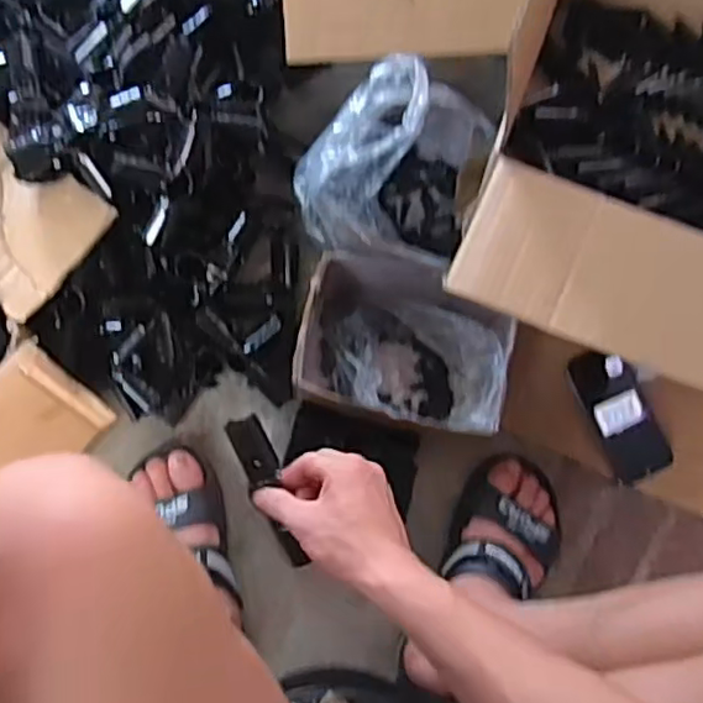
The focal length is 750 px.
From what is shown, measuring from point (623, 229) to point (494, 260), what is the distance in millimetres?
115

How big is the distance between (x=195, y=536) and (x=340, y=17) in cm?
55.8

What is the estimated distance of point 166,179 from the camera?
69.6 cm

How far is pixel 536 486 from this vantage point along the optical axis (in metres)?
0.795

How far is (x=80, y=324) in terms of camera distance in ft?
2.345

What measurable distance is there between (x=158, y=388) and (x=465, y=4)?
0.507m

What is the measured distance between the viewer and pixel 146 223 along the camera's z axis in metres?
0.723

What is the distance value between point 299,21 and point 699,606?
0.658 m

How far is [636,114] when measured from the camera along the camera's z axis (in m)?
0.741

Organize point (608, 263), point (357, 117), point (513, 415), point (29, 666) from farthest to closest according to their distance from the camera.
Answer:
point (513, 415), point (357, 117), point (608, 263), point (29, 666)

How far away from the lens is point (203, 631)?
0.388 metres

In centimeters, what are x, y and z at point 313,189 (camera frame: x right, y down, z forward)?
(-4.1, -17.1, 77.9)

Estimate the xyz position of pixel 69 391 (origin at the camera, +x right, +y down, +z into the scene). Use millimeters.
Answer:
(-273, 37, 717)

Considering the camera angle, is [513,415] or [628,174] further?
[513,415]

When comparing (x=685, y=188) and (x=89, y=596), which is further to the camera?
(x=685, y=188)

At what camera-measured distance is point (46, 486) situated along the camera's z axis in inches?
14.33

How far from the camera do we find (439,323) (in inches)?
31.35

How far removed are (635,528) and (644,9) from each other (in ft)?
1.874

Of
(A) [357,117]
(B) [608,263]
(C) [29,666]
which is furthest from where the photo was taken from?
(A) [357,117]

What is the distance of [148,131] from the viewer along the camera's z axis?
2.313 ft

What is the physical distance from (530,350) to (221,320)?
13.44 inches

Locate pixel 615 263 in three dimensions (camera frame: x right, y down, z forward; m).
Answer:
(0.229, -0.077, 0.660)

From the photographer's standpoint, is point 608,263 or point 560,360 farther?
point 560,360
